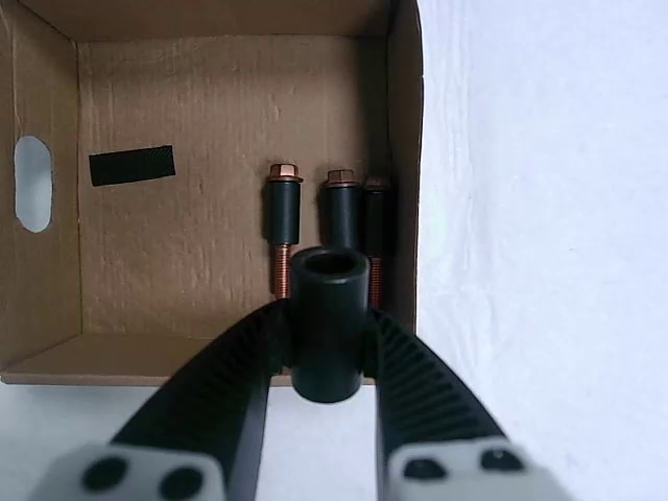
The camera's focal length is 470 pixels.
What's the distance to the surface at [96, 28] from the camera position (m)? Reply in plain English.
About 0.247 meters from the camera.
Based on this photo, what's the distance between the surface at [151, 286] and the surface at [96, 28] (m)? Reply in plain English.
0.140 meters or so.
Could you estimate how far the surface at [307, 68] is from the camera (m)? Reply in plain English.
It's about 0.257 meters away.
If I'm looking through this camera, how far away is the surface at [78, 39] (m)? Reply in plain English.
That's 0.258 meters.
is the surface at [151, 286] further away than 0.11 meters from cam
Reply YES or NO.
YES
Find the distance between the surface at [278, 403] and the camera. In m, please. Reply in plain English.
It's roughly 0.270 meters from the lens.
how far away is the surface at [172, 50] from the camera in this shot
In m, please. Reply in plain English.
About 0.260 meters from the camera.
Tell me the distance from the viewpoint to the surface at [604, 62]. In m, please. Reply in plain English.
Maybe 0.253 meters.
